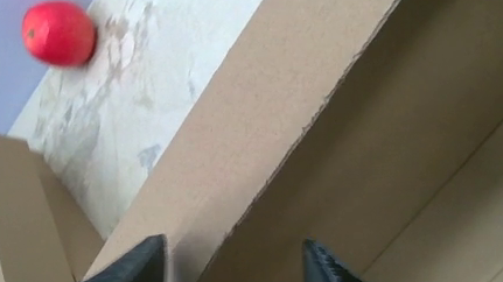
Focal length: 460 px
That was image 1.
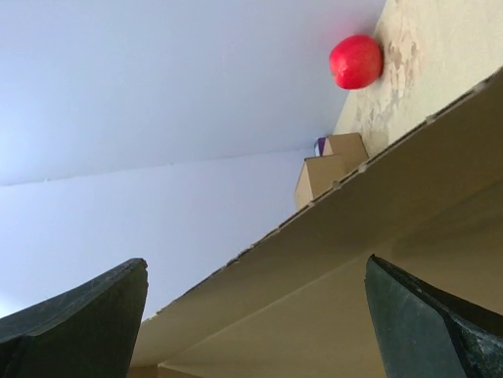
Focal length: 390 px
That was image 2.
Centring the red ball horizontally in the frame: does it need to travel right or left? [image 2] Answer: Left
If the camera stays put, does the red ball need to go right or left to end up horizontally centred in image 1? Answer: Right
